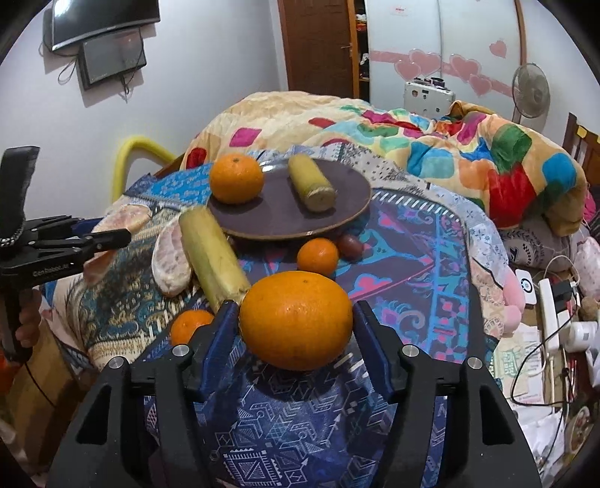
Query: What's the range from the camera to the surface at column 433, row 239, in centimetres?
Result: 20.6 centimetres.
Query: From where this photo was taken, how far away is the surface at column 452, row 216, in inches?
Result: 9.1 inches.
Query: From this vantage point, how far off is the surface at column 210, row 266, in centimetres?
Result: 15.8 centimetres.
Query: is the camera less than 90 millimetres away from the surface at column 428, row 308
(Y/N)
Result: N.
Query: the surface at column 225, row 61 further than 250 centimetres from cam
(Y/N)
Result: N.
